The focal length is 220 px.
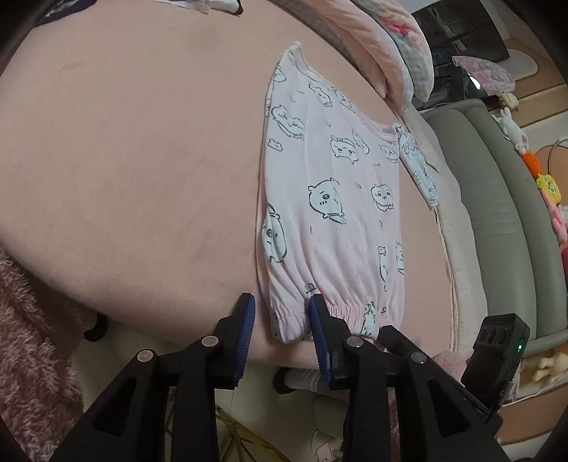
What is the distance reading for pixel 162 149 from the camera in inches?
4.10

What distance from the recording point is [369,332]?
5.66 inches

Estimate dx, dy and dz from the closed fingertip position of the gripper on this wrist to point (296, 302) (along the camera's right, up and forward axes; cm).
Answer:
(0.9, 0.2, -1.1)

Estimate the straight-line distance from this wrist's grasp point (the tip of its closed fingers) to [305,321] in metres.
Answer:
0.021

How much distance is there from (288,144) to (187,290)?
129 mm

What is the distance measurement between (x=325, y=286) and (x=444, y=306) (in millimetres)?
435

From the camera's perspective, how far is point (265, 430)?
1.619 ft

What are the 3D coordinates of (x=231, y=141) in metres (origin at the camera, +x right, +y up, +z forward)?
(-0.033, 0.069, 0.134)

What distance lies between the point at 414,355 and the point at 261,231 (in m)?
0.103

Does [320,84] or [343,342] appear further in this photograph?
[320,84]

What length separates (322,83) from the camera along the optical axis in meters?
0.257

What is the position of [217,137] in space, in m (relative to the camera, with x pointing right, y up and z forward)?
(-0.042, 0.070, 0.128)

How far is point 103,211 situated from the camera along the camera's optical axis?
78mm

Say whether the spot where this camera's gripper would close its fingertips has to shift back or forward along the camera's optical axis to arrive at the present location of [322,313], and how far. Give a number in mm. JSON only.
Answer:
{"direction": "back", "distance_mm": 29}

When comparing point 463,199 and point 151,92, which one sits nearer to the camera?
point 151,92

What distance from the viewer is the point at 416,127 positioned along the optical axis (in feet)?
2.427

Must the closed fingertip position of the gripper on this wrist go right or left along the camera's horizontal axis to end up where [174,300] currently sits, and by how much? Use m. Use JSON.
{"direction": "left", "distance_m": 0.049}

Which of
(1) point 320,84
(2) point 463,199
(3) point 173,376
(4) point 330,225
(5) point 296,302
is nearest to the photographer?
(3) point 173,376

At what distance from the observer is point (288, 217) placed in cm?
13.5

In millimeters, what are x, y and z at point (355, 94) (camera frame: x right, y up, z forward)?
(166, 332, 384)

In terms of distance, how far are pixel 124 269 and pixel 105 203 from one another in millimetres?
34

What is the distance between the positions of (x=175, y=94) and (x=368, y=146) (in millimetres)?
254

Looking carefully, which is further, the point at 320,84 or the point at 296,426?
the point at 296,426

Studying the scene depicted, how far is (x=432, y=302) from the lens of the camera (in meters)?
0.328

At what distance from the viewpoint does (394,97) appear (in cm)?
58.0

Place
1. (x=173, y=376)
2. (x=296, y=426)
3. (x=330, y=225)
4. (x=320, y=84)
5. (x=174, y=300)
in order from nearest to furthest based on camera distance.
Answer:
(x=173, y=376)
(x=174, y=300)
(x=330, y=225)
(x=320, y=84)
(x=296, y=426)

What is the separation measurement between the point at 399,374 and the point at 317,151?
0.178 meters
